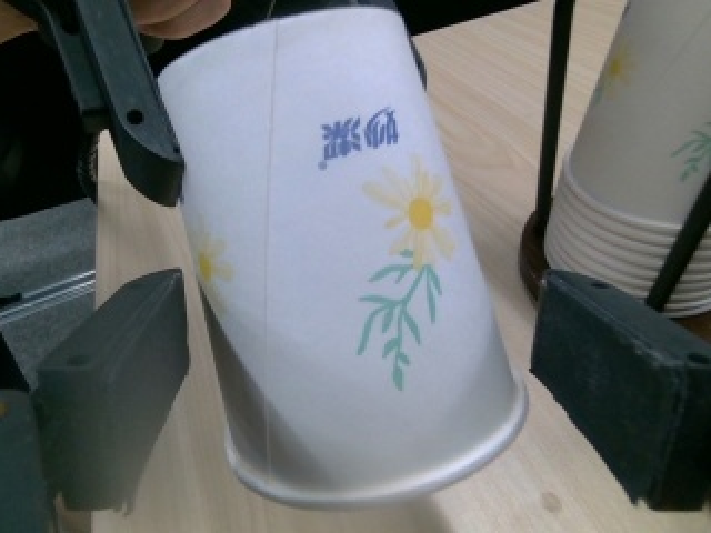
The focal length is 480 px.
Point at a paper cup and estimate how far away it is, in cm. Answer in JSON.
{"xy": [374, 394], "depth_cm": 7.1}
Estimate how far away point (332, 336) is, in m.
0.071
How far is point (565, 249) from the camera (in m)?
0.198
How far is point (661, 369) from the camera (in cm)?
7.8
